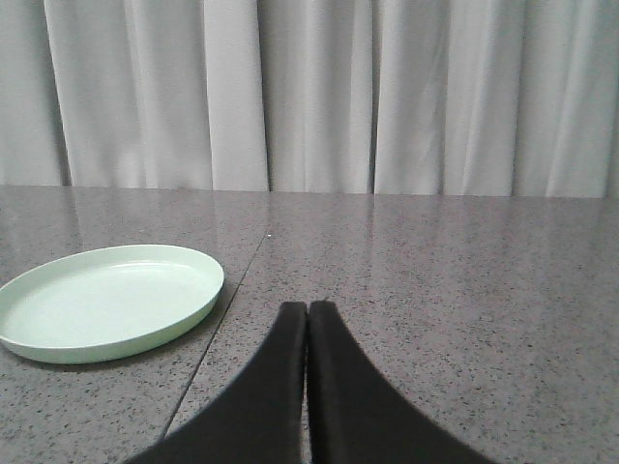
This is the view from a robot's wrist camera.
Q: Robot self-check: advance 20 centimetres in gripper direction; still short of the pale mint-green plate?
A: yes
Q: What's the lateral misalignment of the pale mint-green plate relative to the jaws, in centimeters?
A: left: 17.3
